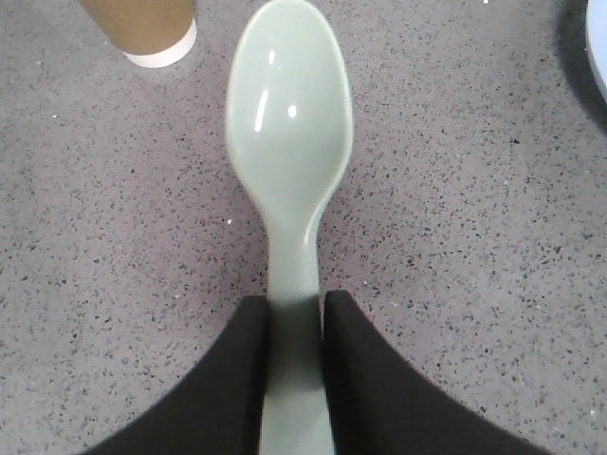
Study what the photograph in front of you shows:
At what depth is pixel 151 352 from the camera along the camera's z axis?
0.269 metres

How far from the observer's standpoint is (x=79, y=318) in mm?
282

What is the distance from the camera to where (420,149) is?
11.67 inches

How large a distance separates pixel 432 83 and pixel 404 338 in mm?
168

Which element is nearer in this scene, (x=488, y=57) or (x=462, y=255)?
(x=462, y=255)

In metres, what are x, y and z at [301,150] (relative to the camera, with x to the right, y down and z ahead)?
(0.002, -0.016, 0.122)

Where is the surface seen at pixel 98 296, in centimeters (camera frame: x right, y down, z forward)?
(-11.7, 5.3, 28.6)

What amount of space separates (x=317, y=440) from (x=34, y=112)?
1.085 feet

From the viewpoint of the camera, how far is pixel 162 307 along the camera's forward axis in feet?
0.913

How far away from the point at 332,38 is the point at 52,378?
0.254m

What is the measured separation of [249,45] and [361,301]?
0.181 metres

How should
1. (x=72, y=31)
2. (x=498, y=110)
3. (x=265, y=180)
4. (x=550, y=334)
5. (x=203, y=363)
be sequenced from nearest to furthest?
(x=203, y=363), (x=265, y=180), (x=550, y=334), (x=498, y=110), (x=72, y=31)

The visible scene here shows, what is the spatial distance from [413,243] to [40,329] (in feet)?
0.748

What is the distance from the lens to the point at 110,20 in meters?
0.298

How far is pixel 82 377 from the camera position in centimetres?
26.9

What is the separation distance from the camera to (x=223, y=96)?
33.0 cm

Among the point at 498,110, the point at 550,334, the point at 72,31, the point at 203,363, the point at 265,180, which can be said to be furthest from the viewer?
the point at 72,31

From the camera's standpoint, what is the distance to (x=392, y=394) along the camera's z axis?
73 mm

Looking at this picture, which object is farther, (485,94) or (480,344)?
(485,94)

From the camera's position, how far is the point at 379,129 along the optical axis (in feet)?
1.001

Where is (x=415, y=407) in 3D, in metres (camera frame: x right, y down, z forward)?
(0.018, 0.029, 0.070)

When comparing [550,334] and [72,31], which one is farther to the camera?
[72,31]

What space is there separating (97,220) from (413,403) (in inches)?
10.86
